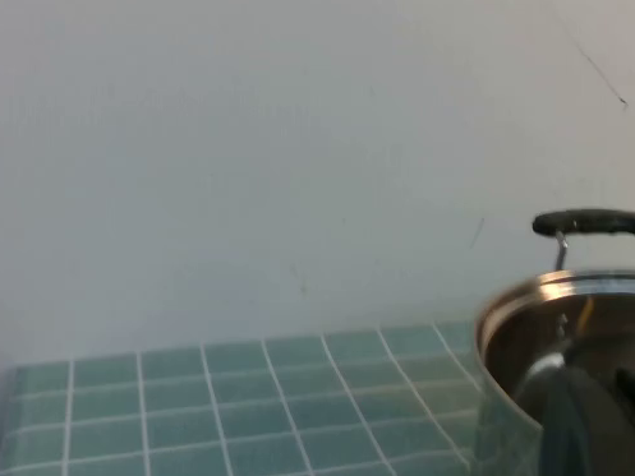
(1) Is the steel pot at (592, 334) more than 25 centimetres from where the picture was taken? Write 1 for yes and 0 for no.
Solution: 1
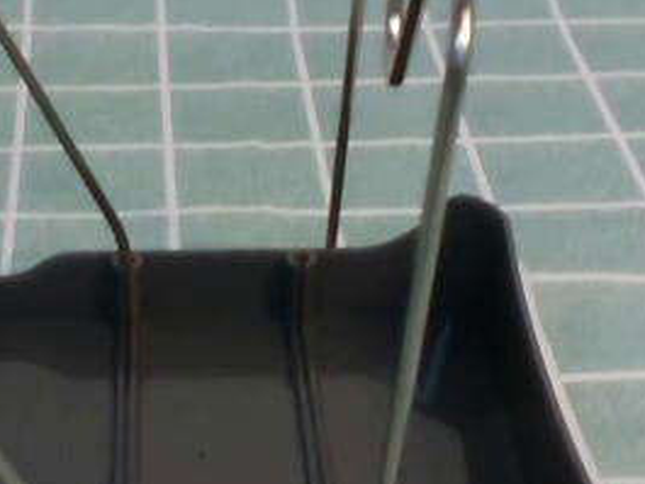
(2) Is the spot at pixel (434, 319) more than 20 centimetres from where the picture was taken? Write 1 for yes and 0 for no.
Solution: 1
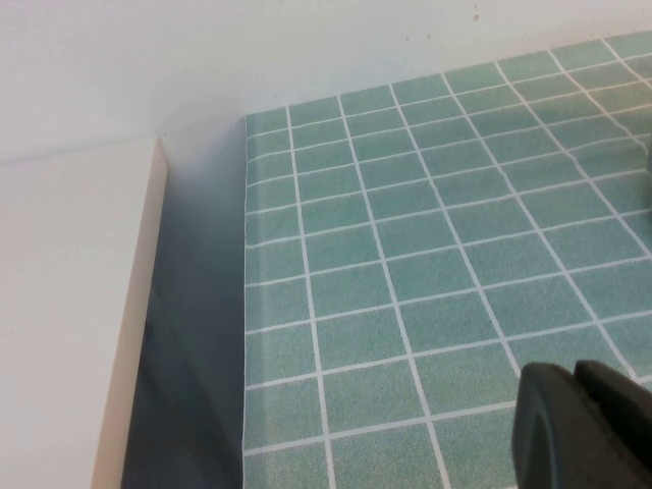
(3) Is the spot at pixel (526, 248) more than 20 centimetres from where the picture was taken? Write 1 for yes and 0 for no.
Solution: 1
